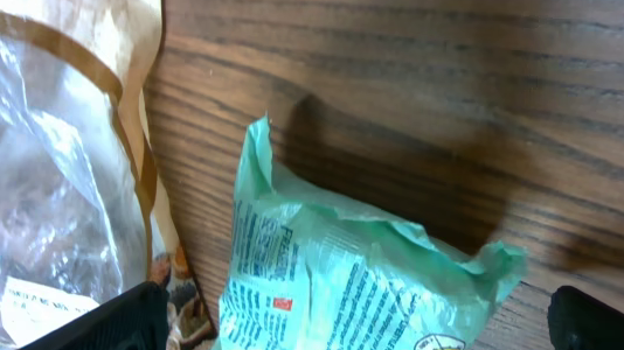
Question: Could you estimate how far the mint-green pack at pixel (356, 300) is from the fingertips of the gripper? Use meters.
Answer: 0.005 m.

